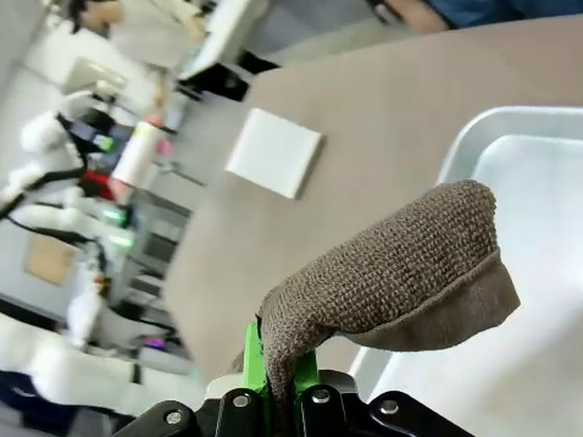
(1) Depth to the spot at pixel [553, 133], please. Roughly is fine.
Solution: 34 centimetres.
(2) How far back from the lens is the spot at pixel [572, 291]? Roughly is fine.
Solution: 28 centimetres.
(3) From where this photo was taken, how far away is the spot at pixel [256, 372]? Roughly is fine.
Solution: 12 centimetres.
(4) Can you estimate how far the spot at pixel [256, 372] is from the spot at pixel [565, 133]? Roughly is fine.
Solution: 34 centimetres.
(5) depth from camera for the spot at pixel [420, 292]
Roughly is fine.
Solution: 12 centimetres.
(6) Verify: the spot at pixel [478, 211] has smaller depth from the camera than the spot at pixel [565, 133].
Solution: Yes.
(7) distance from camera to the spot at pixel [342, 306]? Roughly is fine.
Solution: 12 centimetres.
